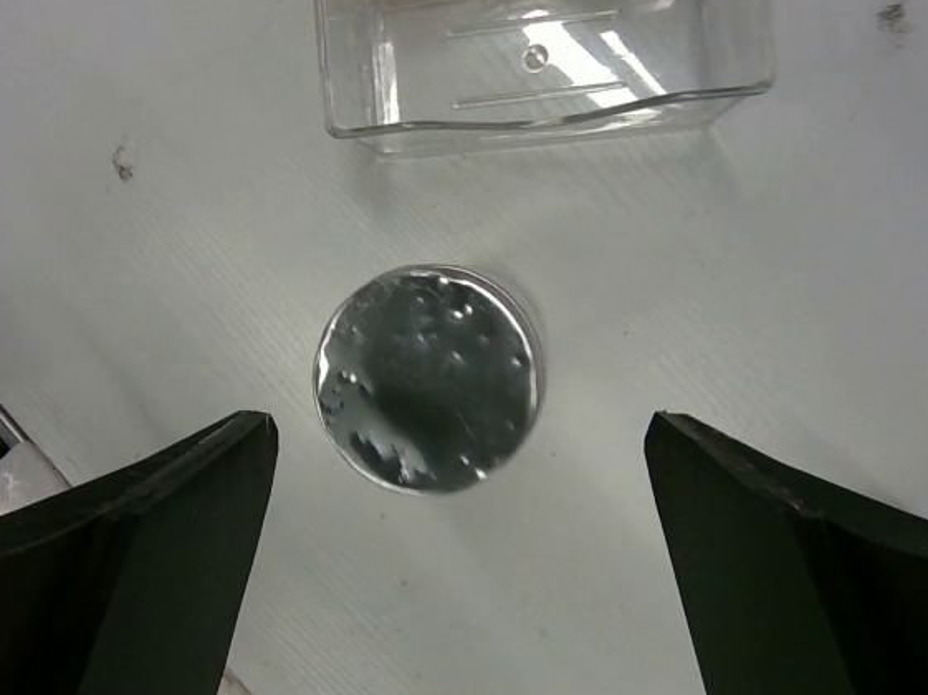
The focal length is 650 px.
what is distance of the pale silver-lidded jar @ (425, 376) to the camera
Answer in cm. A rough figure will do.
16 cm
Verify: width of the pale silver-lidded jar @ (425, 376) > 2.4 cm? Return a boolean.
true
